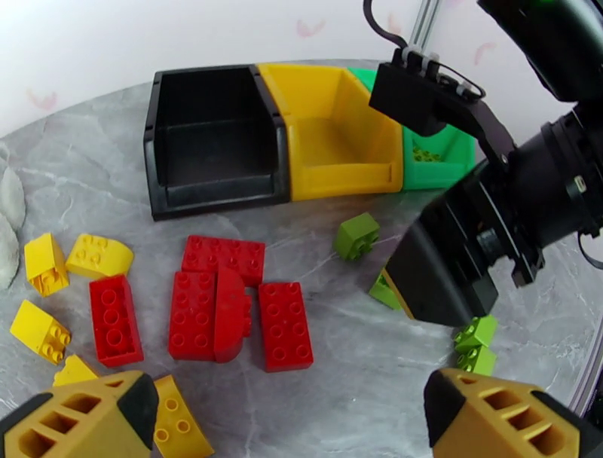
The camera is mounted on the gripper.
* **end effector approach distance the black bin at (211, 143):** 301 mm
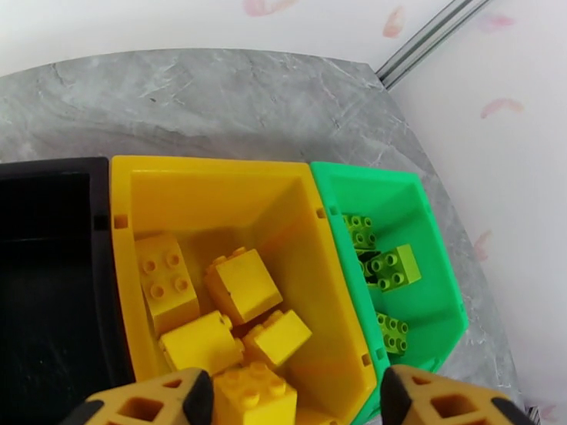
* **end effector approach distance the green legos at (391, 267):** 150 mm
